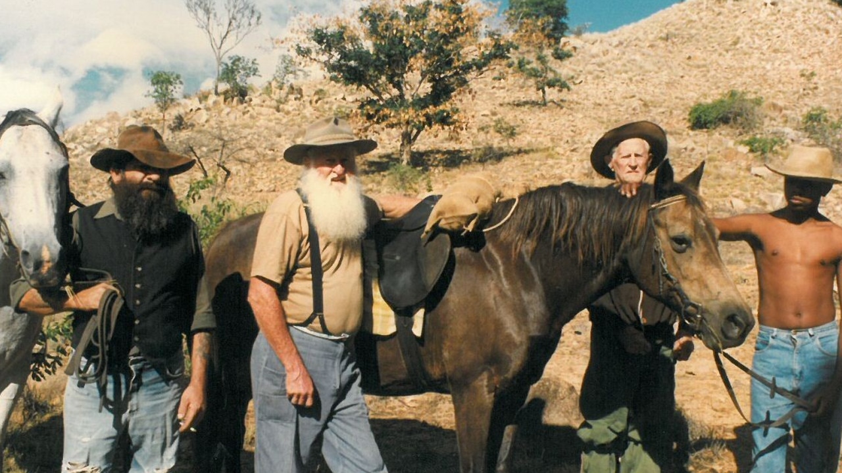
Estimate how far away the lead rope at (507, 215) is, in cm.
368.6
